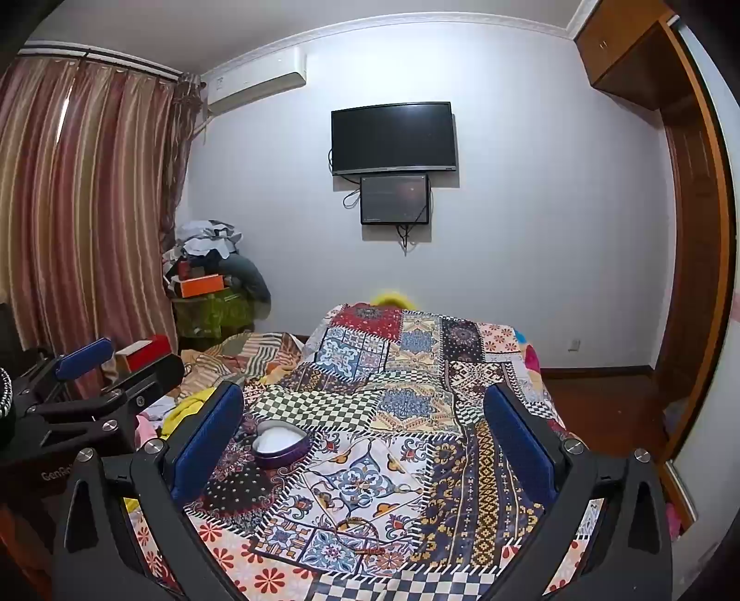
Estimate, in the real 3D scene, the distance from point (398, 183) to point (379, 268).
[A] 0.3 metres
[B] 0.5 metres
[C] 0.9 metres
[B] 0.5 metres
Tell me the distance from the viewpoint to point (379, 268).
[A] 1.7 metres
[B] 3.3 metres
[A] 1.7 metres
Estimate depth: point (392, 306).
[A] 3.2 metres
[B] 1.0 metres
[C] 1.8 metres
[C] 1.8 metres
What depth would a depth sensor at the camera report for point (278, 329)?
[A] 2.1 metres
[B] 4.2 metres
[A] 2.1 metres
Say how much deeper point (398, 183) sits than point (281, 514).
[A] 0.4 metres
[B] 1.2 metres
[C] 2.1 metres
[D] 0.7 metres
[B] 1.2 metres
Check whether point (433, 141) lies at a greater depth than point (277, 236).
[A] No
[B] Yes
[A] No
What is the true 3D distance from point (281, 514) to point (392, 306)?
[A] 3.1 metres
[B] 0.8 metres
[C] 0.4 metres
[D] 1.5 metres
[D] 1.5 metres
